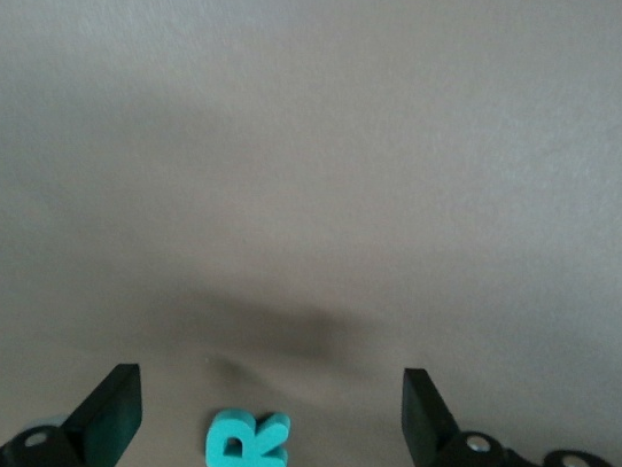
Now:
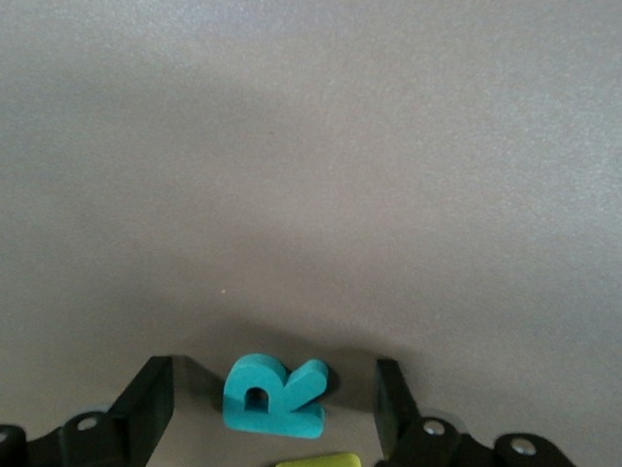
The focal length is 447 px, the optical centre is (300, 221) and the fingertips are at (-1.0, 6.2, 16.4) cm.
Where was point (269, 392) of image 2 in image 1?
[242, 441]
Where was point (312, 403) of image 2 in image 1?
[277, 449]
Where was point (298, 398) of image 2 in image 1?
[266, 445]
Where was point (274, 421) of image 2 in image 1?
[247, 463]
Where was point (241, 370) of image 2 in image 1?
[220, 423]
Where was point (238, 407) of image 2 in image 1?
[218, 452]
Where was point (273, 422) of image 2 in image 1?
[246, 464]
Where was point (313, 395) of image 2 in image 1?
[278, 442]
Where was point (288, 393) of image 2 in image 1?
[258, 441]
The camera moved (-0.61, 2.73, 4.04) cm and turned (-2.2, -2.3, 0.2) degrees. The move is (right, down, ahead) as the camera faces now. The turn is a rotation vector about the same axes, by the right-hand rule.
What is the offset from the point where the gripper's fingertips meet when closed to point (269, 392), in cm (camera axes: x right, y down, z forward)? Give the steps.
In image 1: (242, 441)
Lens distortion: small
With the camera's turn undone = (242, 441) rotated by (2.2, 2.3, -0.2) degrees = (262, 419)
Parallax in y = 419 − 392 = 27 px
Pixels from centre = 419 − 221 = 198 px
Depth = (focal length × move down − pixels from centre × move ahead) / parallax = (447 × 2.73 − 198 × 4.04) / 27 = (1220.31 − 799.92) / 27 = 420.39 / 27 = 15.6 cm
Right of the camera = (x − centre x) × depth / focal length = (269 − 300) × 15.6 / 447 = -1.1 cm
Down from the camera = (y − centre y) × depth / focal length = (392 − 221) × 15.6 / 447 = 6.0 cm
From the fingertips = (right, down, depth) − fingertips = (-1.1, 6.0, 15.6) − (-1.0, 6.2, 16.4) = (-0.1, -0.2, -0.8) cm
Between the fingers? yes
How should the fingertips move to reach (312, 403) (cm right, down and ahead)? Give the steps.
In image 1: (277, 449)
Lens distortion: small
With the camera's turn undone = (277, 449) rotated by (2.2, 2.3, -0.2) degrees = (296, 428)
Parallax in y = 428 − 403 = 25 px
Pixels from centre = 428 − 221 = 207 px
Depth = (focal length × move down − pixels from centre × move ahead) / parallax = (447 × 2.73 − 207 × 4.04) / 25 = (1220.31 − 836.28) / 25 = 384.03 / 25 = 15.4 cm
Right of the camera = (x − centre x) × depth / focal length = (312 − 300) × 15.4 / 447 = 0.4 cm
Down from the camera = (y − centre y) × depth / focal length = (403 − 221) × 15.4 / 447 = 6.3 cm
From the fingertips = (right, down, depth) − fingertips = (0.4, 6.3, 15.4) − (-1.0, 6.2, 16.4) = (1.4, 0.1, -1.0) cm
Between the fingers? yes
